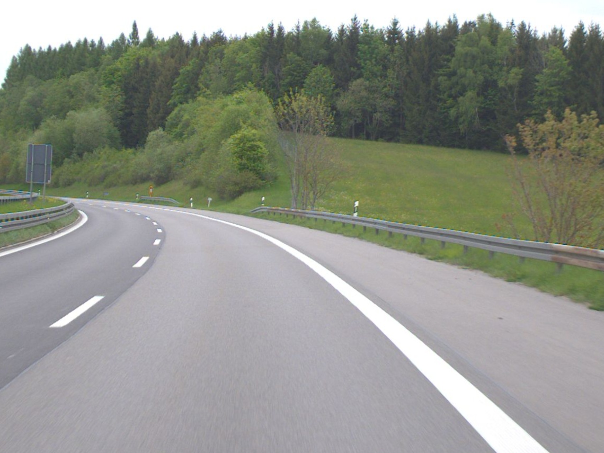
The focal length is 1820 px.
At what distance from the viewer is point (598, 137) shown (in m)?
63.0

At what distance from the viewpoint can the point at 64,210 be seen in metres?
76.2

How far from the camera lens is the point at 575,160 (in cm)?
6528

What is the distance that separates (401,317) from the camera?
71.9 ft

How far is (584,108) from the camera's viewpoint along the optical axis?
212 feet

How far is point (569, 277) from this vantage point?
29.6 m

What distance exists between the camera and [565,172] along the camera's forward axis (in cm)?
6521

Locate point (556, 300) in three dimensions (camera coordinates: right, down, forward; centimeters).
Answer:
(359, 103, 2563)

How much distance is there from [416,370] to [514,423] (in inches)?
140

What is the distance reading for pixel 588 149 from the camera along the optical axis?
6467 cm

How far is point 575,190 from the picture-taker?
63.0m

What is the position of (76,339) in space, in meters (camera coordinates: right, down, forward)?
(-2.28, 1.13, 18.38)

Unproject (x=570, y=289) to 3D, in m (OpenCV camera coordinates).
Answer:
(4.17, 0.97, 28.20)
